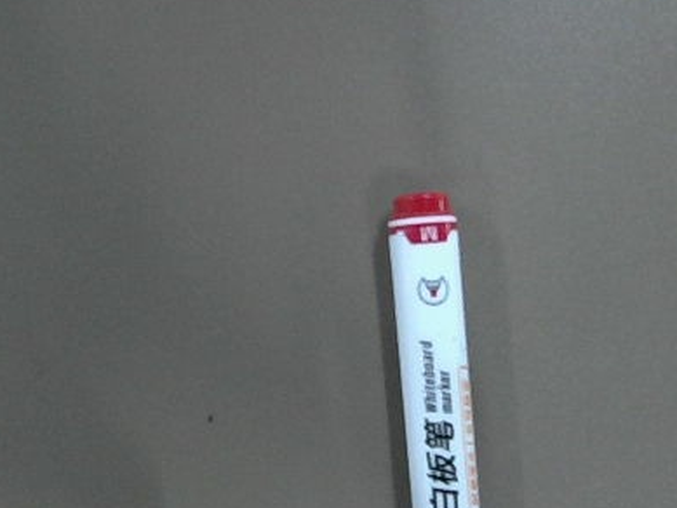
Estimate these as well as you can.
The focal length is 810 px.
[INFO] the surface at column 352, row 494 z distance from camera (inches): 7.3
[INFO] range to the surface at column 420, row 481 (inches): 6.7
[INFO] distance the surface at column 183, row 500 to the surface at column 622, row 44 (inches): 5.8
[INFO] the surface at column 573, row 267 / the surface at column 472, row 387 distance (inches): 1.4
[INFO] spatial distance the surface at column 352, row 494 to the surface at column 336, row 174 (inches): 2.9
[INFO] the surface at column 183, row 500 camera range (inches): 7.3
